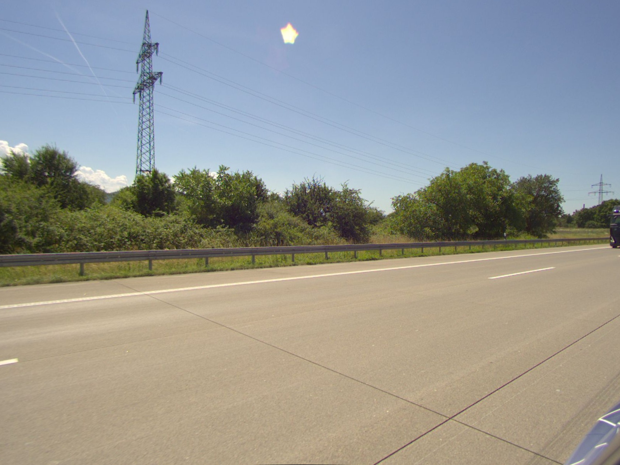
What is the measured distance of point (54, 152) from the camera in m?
29.0

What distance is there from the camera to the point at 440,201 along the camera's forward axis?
42.5m

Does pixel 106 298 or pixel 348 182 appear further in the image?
pixel 348 182

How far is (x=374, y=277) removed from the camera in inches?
462

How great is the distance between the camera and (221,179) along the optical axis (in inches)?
1063

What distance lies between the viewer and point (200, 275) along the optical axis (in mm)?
11818

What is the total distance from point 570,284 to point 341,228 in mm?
22564

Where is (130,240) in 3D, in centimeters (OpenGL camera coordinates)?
(-926, -37, -1965)

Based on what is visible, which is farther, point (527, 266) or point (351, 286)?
point (527, 266)

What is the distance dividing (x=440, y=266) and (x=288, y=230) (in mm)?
12428

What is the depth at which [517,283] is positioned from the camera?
1064 cm

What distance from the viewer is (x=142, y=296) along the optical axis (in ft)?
27.1

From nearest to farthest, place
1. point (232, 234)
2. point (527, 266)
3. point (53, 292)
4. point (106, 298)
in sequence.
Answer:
point (106, 298)
point (53, 292)
point (527, 266)
point (232, 234)

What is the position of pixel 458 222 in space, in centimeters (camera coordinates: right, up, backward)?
(1765, 116, -4615)

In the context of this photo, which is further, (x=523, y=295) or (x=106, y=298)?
(x=523, y=295)

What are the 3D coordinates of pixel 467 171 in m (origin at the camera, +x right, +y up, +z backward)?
(19.23, 7.15, -47.47)

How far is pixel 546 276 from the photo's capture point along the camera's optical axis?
12.2m

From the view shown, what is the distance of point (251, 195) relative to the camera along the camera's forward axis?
26735 mm

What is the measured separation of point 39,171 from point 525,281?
3264 cm

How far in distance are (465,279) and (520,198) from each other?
4616 centimetres

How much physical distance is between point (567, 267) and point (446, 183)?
25.4m

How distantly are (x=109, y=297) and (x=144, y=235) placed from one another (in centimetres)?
1231

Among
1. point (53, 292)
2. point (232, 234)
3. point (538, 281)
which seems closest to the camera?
point (53, 292)
